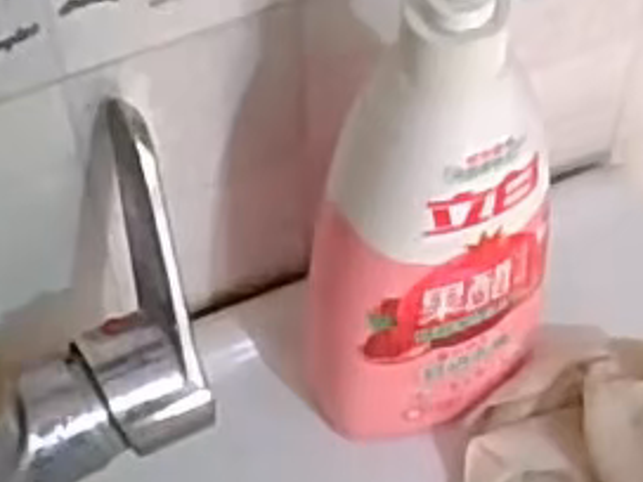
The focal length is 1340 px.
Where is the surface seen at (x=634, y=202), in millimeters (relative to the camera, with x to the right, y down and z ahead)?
(133, -17, 563)

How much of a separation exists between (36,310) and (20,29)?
0.13m

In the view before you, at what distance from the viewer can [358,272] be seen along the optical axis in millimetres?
419

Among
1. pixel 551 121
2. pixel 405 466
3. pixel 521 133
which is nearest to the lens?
pixel 521 133

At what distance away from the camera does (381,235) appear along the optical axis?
399 millimetres

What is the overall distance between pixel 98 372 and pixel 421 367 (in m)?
0.11

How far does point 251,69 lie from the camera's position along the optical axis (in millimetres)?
435

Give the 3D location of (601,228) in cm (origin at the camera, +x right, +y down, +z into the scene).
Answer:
(11.9, -0.6, 56.3)

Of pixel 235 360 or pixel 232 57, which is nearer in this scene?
pixel 232 57

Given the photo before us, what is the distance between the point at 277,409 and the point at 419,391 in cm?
6.1

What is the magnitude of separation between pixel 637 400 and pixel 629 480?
31 mm

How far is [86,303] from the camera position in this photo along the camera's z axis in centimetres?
48.1

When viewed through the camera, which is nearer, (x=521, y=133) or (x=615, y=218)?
(x=521, y=133)

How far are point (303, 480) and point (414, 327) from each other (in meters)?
0.09

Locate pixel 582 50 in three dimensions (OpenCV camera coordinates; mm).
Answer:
(100, -73, 510)

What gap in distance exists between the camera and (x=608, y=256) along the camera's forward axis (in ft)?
1.84

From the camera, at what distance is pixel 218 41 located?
0.42m

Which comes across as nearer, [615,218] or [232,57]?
[232,57]

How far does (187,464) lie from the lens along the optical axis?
19.27 inches

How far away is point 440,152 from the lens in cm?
37.4

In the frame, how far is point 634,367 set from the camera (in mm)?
471

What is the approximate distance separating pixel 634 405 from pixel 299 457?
12.4 centimetres

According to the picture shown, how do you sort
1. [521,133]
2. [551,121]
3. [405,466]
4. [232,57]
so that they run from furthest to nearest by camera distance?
[551,121] > [405,466] > [232,57] > [521,133]
